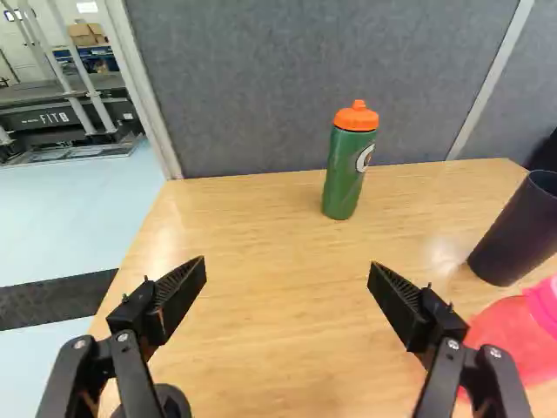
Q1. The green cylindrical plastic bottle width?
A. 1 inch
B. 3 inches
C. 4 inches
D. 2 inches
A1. B.

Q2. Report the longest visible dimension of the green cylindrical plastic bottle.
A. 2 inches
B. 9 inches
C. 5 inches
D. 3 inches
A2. B.

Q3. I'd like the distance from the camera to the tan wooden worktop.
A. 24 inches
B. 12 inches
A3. B.

